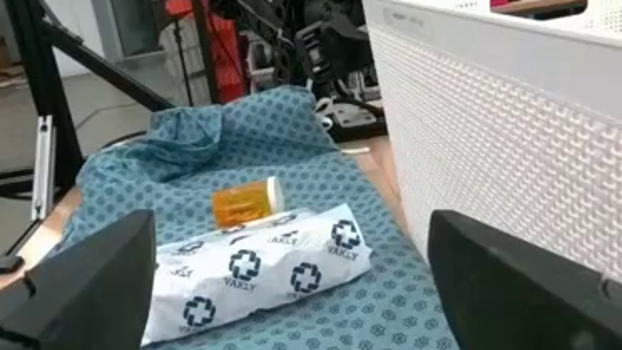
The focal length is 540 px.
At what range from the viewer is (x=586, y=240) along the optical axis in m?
0.21

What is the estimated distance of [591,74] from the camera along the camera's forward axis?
0.18 m

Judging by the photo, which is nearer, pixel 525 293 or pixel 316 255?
pixel 525 293

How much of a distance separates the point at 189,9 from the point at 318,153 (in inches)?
80.66

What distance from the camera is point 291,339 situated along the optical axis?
0.37 meters

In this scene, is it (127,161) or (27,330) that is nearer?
(27,330)

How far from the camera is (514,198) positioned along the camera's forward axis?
0.855 feet

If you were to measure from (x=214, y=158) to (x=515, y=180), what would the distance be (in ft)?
1.57

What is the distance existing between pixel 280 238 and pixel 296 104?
30.7cm

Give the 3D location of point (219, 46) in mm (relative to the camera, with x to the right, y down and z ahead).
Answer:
(-443, -620, 2548)

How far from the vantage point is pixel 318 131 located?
2.256ft

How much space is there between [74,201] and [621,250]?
2.109 ft

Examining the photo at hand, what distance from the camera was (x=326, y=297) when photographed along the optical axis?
41.6cm

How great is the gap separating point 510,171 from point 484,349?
176mm

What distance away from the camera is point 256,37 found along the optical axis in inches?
31.98

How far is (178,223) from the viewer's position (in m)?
0.57

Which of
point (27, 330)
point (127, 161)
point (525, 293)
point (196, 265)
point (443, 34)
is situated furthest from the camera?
point (127, 161)

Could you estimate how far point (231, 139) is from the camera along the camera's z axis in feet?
2.23

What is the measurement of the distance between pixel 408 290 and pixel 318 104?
38.2 centimetres

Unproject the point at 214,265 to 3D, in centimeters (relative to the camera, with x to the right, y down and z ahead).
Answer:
(-7.0, 6.5, 38.9)

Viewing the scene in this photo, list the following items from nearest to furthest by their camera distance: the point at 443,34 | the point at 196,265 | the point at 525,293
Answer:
the point at 525,293 < the point at 443,34 < the point at 196,265

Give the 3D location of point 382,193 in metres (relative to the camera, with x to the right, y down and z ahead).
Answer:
(0.072, 0.018, 0.589)

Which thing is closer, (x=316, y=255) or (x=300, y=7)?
(x=316, y=255)
